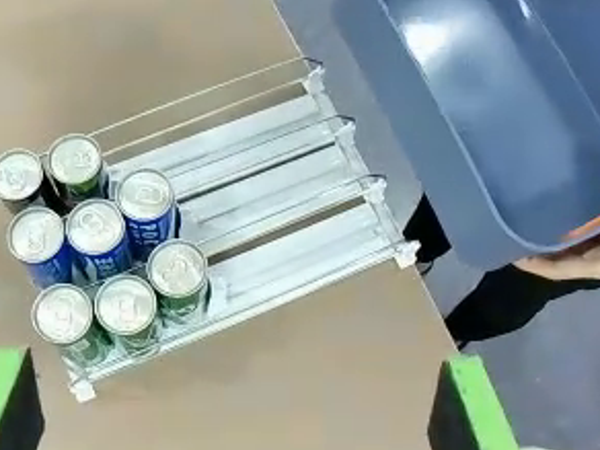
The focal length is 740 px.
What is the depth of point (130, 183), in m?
0.65
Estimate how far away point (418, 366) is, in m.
0.72
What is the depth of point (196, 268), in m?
0.62
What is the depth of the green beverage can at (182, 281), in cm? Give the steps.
Real size ≈ 4.8 cm
Opposite edges: (151, 281), (208, 281)
Apparent size = 208 - 151 = 57 px
Depth = focal length · real size / apparent size = 740 · 4.8 / 57 = 62.3 cm
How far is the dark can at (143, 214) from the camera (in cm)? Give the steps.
Real size ≈ 4.5 cm
Opposite edges: (126, 220), (175, 205)
Apparent size = √((175 - 126)² + (220 - 205)²) = 51 px
Depth = focal length · real size / apparent size = 740 · 4.5 / 51 = 65.3 cm
